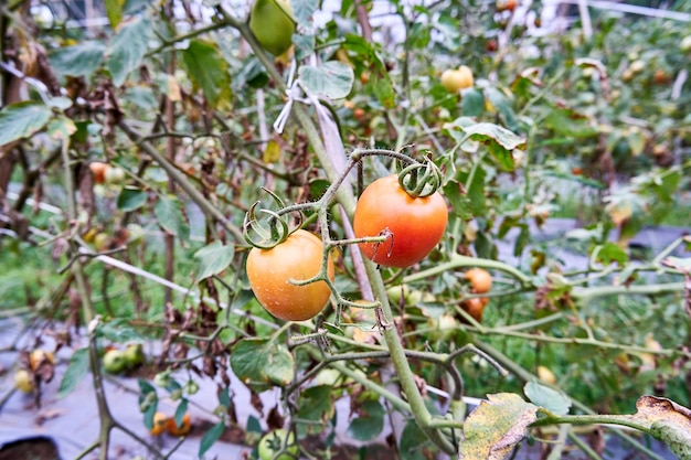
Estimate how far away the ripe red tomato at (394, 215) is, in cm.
34.8
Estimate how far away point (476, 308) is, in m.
0.847
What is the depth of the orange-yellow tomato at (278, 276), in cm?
34.9
